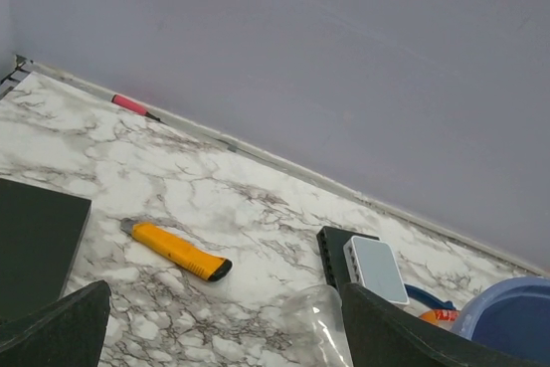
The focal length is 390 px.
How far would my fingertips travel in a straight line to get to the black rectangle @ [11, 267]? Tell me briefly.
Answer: roughly 31.6 cm
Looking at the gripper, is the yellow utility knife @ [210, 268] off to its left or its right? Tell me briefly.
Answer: Left, judging by the image.
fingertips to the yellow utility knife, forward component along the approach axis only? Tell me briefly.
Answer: Approx. 19.2 cm.
